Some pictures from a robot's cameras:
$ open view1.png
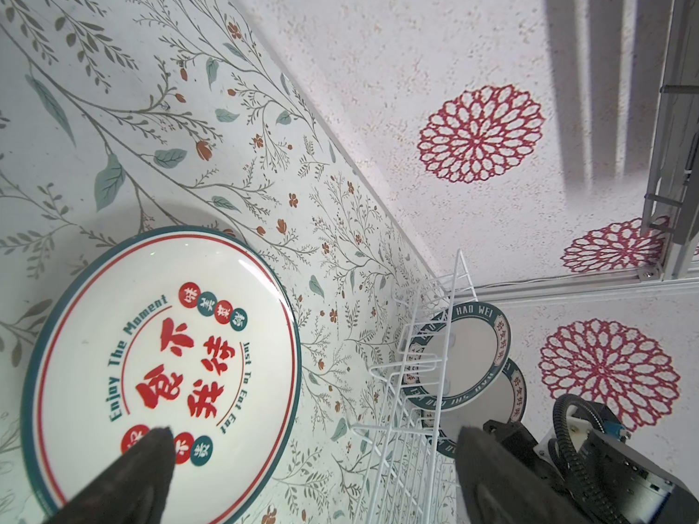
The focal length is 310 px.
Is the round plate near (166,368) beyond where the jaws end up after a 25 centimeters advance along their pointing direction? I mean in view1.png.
nope
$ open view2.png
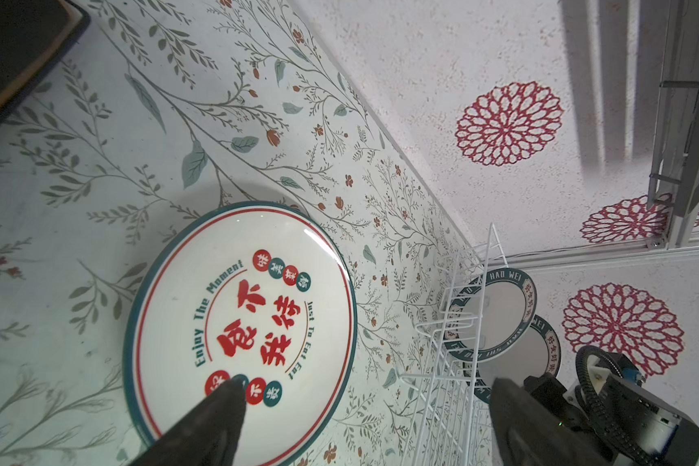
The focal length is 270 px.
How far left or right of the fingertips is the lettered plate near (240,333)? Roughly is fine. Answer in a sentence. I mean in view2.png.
In the left-right direction, the lettered plate near (240,333) is displaced from the claw by 10 centimeters left.
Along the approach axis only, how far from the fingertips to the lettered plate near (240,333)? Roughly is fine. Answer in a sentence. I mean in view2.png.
The along-axis distance from the fingertips to the lettered plate near (240,333) works out to 11 centimeters.
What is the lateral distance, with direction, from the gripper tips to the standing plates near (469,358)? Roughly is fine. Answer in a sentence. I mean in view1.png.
The lateral move that lines the hand up with the standing plates near (469,358) is 23 centimeters right.
